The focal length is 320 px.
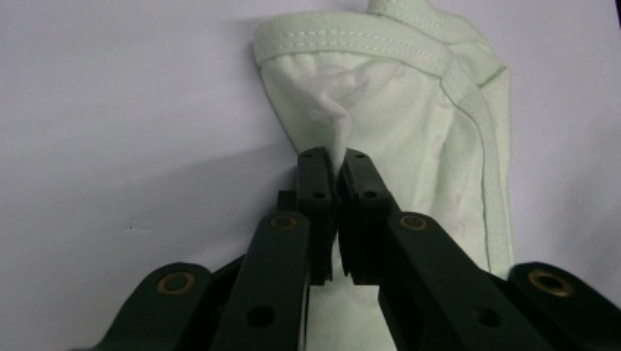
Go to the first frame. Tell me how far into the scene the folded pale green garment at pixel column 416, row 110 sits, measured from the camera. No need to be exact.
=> 4 in
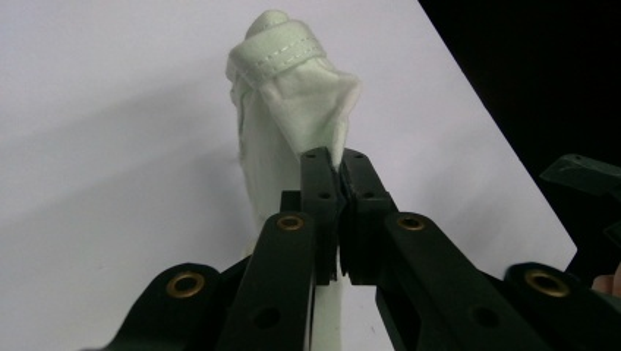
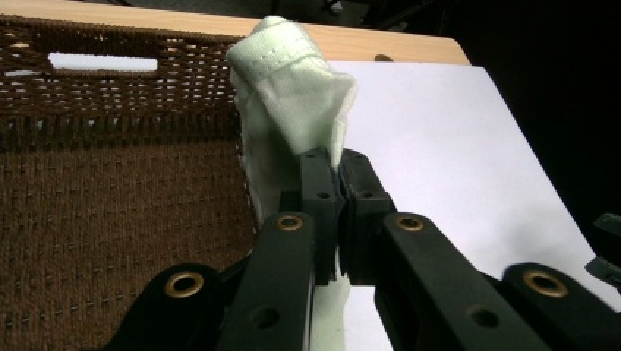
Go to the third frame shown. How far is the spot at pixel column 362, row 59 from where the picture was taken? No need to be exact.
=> 21 in
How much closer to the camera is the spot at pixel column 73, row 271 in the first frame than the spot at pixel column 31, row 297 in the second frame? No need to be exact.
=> 3 in
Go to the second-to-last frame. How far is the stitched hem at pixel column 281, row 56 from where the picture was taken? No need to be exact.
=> 4 in
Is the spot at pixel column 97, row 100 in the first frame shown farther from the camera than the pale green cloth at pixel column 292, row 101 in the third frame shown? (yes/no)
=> No
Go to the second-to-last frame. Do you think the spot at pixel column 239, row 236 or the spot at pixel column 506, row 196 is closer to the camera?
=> The spot at pixel column 239, row 236
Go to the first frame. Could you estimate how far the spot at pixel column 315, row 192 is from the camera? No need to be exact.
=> 3 in
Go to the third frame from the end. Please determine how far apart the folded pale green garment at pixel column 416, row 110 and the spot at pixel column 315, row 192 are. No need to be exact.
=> 2 in
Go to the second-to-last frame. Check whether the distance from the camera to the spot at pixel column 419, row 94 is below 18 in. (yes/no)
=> Yes
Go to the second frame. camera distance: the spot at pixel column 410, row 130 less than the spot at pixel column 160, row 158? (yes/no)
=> No
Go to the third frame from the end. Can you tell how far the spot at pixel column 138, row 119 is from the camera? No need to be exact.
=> 3 in
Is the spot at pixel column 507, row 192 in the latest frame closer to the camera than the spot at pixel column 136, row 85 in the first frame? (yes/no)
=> No
